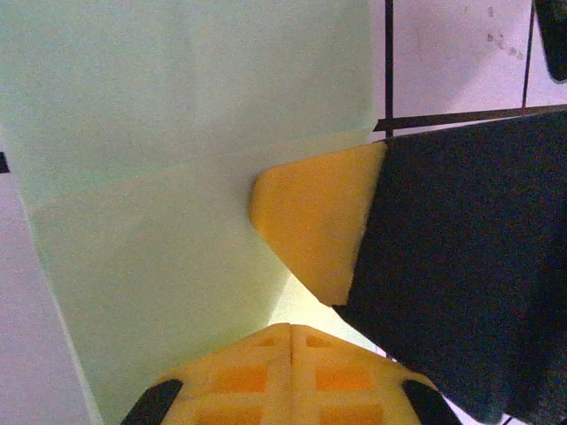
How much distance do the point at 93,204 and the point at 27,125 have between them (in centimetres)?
1.9

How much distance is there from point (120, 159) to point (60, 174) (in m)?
0.012

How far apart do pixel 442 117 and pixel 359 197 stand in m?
0.094

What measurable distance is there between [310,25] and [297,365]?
87 mm

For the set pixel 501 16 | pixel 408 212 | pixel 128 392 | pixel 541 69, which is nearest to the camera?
pixel 408 212

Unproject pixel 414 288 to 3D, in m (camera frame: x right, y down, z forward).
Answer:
(0.023, 0.013, 0.061)

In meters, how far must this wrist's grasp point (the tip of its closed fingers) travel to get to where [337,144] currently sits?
0.060

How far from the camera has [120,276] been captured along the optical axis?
81 mm

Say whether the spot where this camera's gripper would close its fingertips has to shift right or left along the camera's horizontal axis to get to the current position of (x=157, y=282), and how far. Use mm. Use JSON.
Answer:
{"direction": "left", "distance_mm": 32}

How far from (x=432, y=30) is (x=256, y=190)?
0.092m

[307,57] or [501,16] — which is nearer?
[307,57]

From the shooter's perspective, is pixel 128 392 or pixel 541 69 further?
pixel 541 69

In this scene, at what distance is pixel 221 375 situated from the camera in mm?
70

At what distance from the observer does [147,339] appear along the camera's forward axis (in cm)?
8.7

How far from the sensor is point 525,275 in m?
0.053

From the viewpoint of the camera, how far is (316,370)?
68mm

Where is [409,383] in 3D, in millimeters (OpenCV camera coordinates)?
(23, 30, 62)

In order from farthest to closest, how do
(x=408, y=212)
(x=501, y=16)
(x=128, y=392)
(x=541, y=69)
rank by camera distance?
(x=541, y=69) > (x=501, y=16) > (x=128, y=392) > (x=408, y=212)

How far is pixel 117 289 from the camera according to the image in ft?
0.265

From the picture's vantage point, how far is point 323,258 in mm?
70

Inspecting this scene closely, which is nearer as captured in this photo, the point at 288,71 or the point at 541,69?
the point at 288,71

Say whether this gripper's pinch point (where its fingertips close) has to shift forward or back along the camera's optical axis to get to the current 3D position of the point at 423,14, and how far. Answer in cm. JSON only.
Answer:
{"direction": "forward", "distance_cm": 2.8}

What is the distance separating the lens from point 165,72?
0.257 ft

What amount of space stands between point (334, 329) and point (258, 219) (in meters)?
0.057

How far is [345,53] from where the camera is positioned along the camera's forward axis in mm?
105

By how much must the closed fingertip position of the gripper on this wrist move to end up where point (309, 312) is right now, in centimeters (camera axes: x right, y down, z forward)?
(0.8, -0.2, 2.2)

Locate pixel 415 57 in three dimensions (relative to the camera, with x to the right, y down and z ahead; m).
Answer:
(0.047, -0.055, 0.123)
